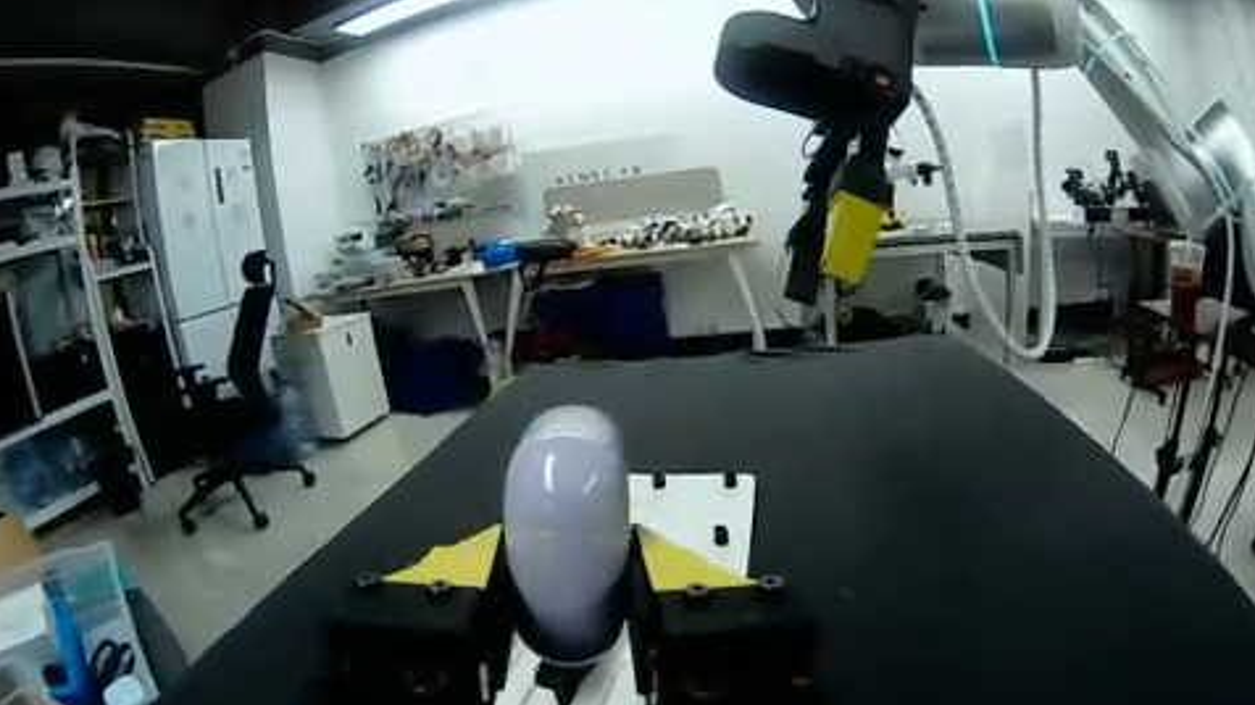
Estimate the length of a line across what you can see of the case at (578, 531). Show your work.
True size ≈ 2.2 cm
Opposite edges: (503, 531), (630, 531)
Apparent size = 630 - 503 = 127 px
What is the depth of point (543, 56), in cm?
319.4
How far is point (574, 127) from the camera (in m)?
3.217
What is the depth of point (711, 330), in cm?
316.2
